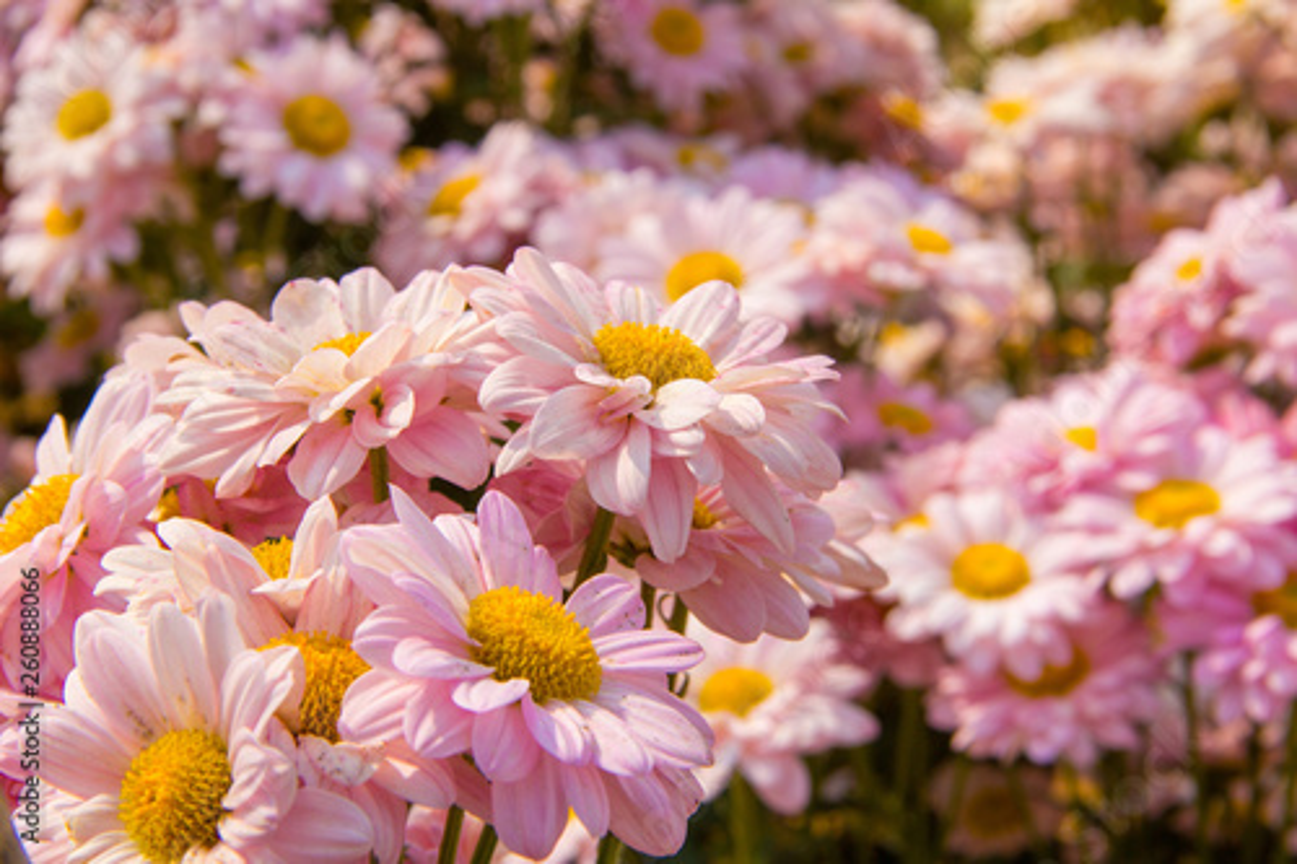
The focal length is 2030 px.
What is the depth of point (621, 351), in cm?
25.4
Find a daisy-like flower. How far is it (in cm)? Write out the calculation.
Position in the image: (525, 678)
Endpoints: (348, 533), (686, 816)
Span in the image = √((686 - 348)² + (816 - 533)²) = 441 px
Actual span ≈ 4.9 cm
Distance from the camera = focal length · actual span / span in the image = 2030 · 4.9 / 441 = 22.6 cm
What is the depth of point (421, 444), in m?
0.247
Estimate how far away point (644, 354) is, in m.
0.254
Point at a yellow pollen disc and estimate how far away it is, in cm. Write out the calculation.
Position in the image: (533, 644)
Endpoints: (470, 603), (597, 686)
Span in the image = √((597 - 470)² + (686 - 603)²) = 152 px
Actual span ≈ 1.7 cm
Distance from the camera = focal length · actual span / span in the image = 2030 · 1.7 / 152 = 22.7 cm
